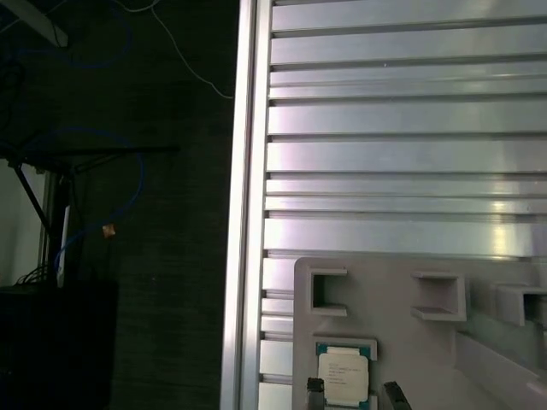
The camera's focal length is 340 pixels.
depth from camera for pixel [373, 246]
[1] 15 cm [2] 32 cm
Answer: 2
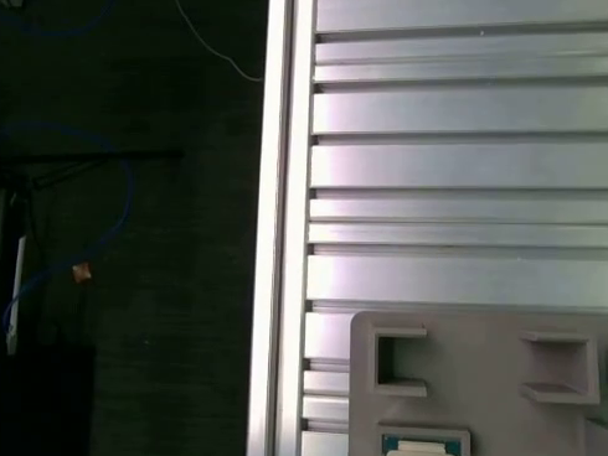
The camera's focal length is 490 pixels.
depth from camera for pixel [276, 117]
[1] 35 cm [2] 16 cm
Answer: 1
